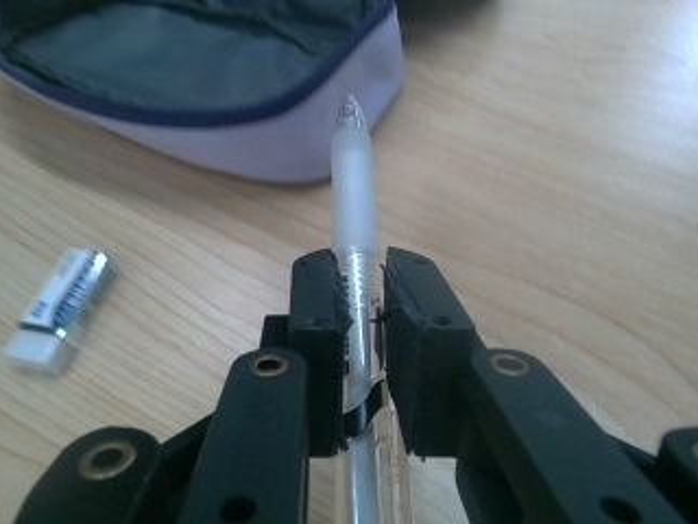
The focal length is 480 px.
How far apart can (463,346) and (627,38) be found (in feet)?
0.770

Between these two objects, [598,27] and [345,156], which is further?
[598,27]

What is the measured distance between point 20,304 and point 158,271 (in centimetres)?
5.2

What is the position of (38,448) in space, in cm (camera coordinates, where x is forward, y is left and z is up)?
(13.5, 9.3, -5.6)

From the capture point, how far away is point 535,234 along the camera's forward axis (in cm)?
17.1

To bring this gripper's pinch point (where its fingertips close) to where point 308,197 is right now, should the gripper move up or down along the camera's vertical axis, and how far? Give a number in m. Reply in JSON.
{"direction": "up", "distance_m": 0.032}

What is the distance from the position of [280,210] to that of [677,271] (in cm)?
13.7

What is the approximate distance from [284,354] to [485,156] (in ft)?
0.495

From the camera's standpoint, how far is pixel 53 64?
0.780ft

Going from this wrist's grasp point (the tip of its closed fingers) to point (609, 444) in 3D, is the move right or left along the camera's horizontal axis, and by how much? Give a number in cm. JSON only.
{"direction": "right", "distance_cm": 2.8}

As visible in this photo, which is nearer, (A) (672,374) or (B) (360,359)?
(B) (360,359)

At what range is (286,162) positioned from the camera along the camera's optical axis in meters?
0.174

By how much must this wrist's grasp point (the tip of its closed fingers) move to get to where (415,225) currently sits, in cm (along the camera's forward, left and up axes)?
(6.4, -2.2, 2.0)

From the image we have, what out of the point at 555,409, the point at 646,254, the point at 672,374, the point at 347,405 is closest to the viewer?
the point at 555,409

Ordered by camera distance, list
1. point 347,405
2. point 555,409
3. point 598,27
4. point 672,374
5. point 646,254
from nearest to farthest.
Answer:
point 555,409, point 347,405, point 672,374, point 646,254, point 598,27

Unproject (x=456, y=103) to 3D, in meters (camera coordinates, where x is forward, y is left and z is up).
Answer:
(0.217, -0.048, 0.071)

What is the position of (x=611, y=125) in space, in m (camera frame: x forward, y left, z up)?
(0.201, -0.108, 0.056)

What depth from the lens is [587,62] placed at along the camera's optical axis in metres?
0.228

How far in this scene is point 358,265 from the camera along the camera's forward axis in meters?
0.094

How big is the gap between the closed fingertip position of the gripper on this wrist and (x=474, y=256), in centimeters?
6.8

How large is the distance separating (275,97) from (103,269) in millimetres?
85

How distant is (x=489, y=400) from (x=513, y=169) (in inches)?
5.68

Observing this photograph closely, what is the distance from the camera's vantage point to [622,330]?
0.147 metres

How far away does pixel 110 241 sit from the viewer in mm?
182

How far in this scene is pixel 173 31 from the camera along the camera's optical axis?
0.260 meters

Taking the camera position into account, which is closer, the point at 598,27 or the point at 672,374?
the point at 672,374

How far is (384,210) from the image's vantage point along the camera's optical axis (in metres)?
0.182
